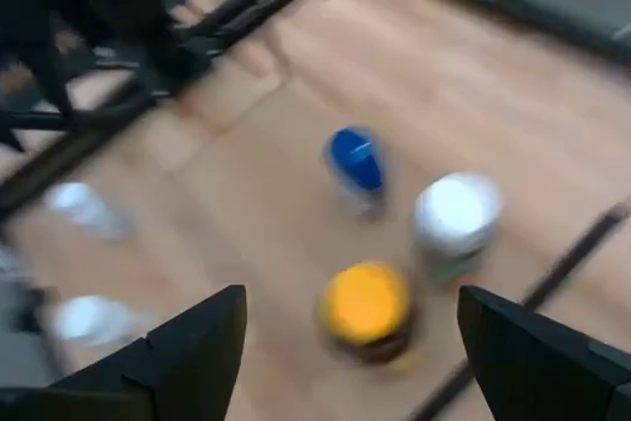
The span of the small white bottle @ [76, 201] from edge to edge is 1.8 inches.
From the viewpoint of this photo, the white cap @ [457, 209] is 11.4 inches away.
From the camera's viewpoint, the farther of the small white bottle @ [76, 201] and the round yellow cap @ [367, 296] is the small white bottle.
